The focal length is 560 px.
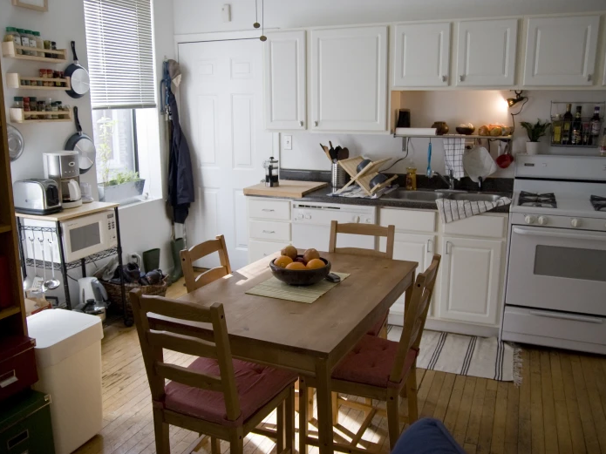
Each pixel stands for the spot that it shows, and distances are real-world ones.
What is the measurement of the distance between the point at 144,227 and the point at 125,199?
0.92 feet

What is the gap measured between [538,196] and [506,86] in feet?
2.49

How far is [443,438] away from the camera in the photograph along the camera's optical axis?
3.64ft

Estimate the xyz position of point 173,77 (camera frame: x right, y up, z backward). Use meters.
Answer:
(-1.11, 1.28, -4.79)

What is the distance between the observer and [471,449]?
259 centimetres

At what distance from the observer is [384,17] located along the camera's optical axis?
164 inches

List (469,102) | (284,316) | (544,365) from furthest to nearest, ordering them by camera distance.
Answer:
(469,102)
(544,365)
(284,316)

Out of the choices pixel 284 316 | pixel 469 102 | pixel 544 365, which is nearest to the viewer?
pixel 284 316

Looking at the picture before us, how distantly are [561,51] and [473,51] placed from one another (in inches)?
20.4

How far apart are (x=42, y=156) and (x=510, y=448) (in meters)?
3.20

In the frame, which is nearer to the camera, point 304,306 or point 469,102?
point 304,306

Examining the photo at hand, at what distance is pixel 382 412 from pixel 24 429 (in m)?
1.53

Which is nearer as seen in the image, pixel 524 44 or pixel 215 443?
pixel 215 443

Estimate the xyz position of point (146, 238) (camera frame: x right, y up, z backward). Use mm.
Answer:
(-1321, -96, -4743)

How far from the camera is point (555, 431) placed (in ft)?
8.96

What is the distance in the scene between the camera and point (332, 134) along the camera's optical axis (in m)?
4.50

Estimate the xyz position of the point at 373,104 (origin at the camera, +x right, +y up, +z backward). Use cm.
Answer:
(50, 87, -395)

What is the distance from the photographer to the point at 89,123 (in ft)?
13.1

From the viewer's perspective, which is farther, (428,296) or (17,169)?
(17,169)

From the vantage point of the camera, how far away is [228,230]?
5.07 meters

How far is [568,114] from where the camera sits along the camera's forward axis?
12.5 ft

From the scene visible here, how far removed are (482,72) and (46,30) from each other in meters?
2.83

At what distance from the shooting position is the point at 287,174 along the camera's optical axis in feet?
15.5
